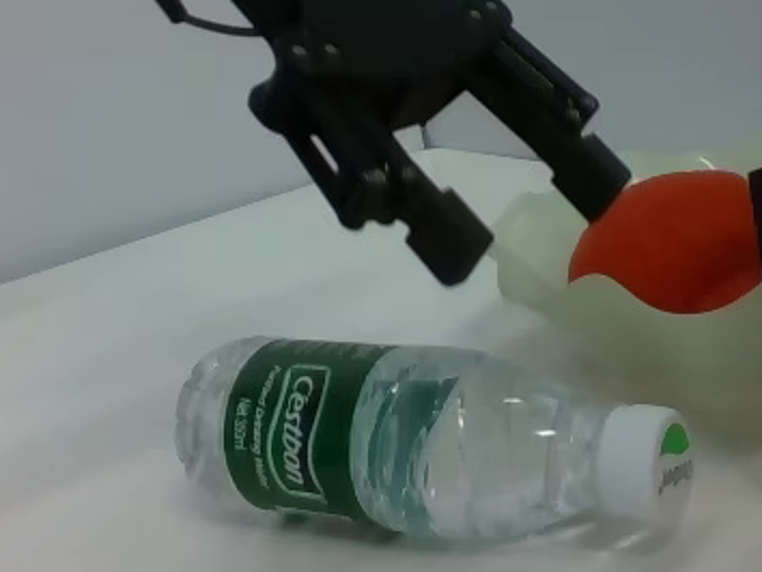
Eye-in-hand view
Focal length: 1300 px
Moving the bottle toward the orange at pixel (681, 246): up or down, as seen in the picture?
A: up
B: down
A: up
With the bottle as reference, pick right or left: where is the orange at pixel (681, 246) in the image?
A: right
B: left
A: right
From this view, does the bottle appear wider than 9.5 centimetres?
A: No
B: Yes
A: No
